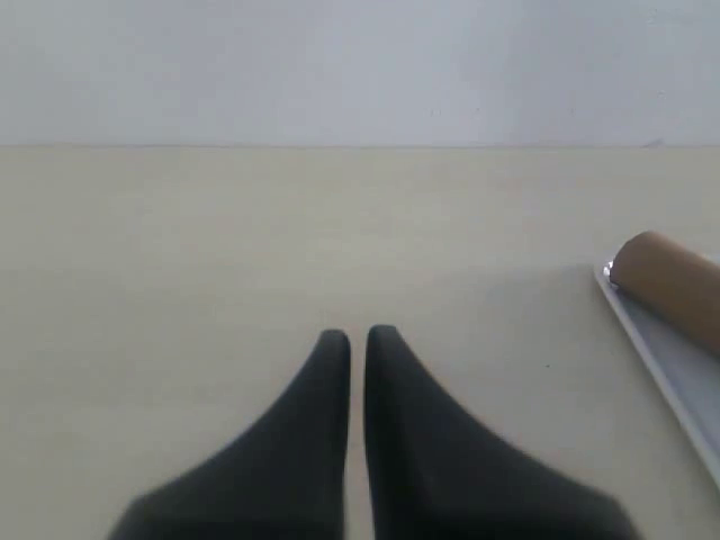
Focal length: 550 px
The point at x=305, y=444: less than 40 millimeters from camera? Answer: no
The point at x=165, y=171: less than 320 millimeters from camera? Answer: no
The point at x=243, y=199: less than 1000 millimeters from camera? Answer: yes
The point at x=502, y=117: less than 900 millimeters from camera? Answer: yes
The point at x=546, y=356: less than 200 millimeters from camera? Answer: no
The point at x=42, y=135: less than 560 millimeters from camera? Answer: no
